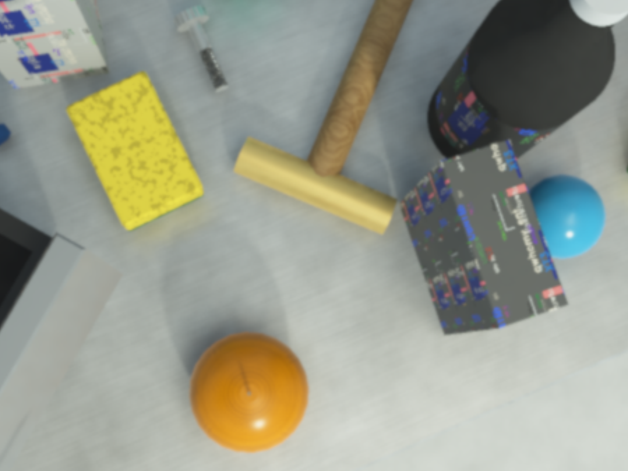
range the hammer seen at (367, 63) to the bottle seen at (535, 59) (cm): 21.3
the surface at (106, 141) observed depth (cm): 77.8
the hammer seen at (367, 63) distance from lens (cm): 80.0
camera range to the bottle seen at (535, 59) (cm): 60.3
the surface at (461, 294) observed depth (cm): 70.4
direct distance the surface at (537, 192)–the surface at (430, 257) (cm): 8.6
